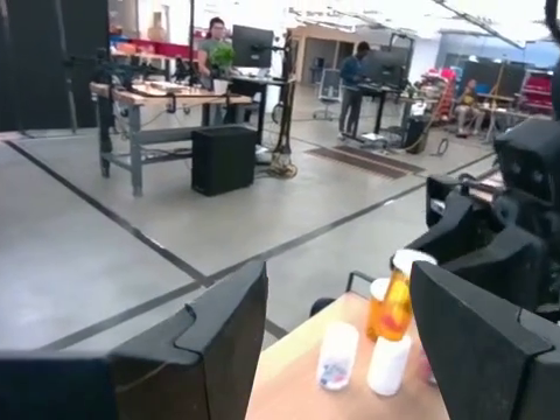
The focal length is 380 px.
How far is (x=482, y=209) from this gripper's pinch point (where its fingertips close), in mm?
230

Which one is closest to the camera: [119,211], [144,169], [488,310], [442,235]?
[488,310]

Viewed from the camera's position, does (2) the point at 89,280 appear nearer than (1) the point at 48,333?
No

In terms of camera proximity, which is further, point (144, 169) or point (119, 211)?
point (144, 169)

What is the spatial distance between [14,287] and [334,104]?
207.03 inches

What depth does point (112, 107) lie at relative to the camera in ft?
11.72

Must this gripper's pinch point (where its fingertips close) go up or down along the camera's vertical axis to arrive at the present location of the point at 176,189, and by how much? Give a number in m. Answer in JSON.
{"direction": "up", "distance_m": 0.210}

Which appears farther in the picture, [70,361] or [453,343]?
[453,343]

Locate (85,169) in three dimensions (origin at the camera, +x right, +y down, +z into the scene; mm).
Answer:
(-1911, -397, 3890)

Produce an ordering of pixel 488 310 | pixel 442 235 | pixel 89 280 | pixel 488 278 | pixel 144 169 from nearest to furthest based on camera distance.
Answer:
pixel 488 310
pixel 488 278
pixel 442 235
pixel 89 280
pixel 144 169

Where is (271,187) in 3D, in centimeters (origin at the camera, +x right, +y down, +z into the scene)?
(-8.3, -23.4, 392.6)

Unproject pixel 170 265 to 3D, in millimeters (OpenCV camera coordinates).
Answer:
(-684, 351, 2447)

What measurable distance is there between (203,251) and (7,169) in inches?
94.39

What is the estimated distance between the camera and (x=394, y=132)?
5843mm

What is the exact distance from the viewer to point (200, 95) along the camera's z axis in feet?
11.66

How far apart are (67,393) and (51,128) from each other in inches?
218.08

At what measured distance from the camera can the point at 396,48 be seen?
5309 mm

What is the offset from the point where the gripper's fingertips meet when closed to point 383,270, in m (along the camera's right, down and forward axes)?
(0.699, 0.397, 2.463)

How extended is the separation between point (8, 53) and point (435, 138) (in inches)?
229.62

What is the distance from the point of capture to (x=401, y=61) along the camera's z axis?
17.261 ft

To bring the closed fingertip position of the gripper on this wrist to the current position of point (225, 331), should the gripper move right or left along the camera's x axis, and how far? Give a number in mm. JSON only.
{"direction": "left", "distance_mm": 29}

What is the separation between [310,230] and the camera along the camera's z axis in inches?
120.52

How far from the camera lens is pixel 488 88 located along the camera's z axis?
17.316 feet

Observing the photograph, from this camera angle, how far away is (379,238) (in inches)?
118.91

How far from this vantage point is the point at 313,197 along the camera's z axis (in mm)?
3742

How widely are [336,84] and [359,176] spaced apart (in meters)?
2.38

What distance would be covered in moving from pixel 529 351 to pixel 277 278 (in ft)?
7.77
